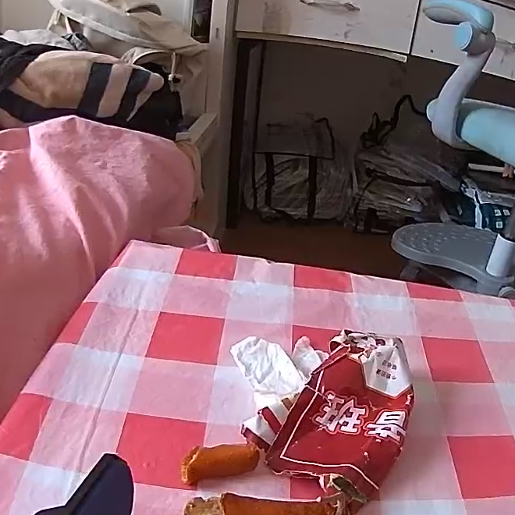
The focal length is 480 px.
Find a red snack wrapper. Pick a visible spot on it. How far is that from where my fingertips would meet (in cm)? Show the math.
Where the fingertips would meet: at (322, 449), depth ≈ 13.1 cm
Red snack wrapper: at (346, 427), depth ≈ 31.1 cm
Ahead = object depth − fingertip depth = 31.1 − 13.1 = 18.0 cm
Right of the fingertips ≈ 1.5 cm
Down from the fingertips ≈ 3.3 cm
Total distance = √(ahead² + right² + down²) = √(18.0² + 1.5² + 3.3²) = 18.4 cm
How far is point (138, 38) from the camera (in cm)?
76.0
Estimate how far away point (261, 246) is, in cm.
135.6
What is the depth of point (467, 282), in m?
1.058
